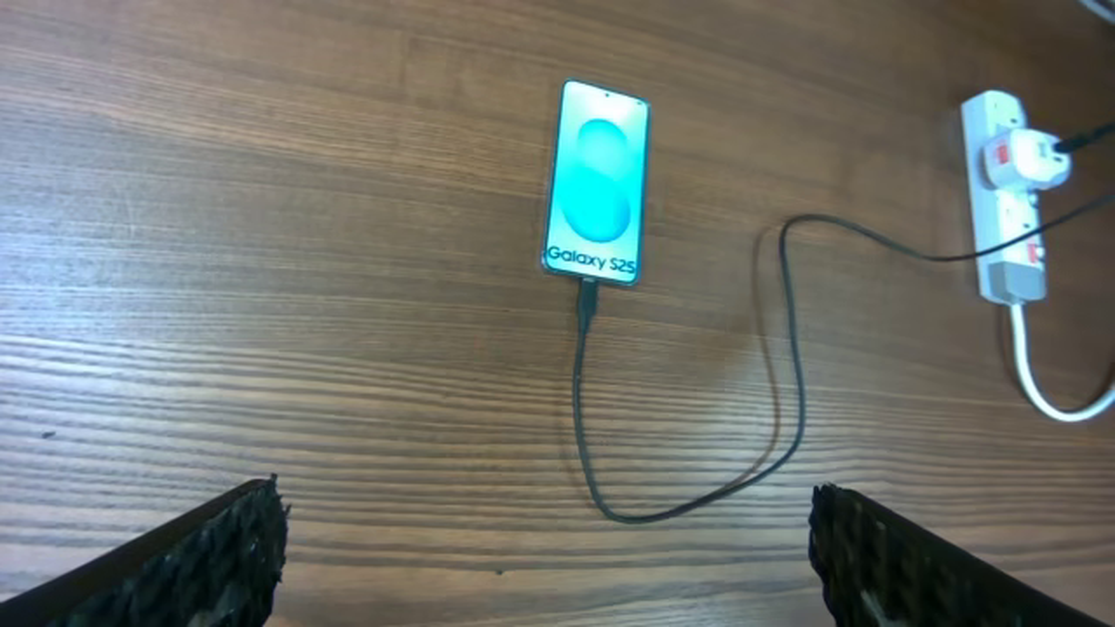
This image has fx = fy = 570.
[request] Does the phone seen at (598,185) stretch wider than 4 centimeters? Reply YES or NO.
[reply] YES
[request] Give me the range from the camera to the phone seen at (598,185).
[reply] about 40.0 centimeters
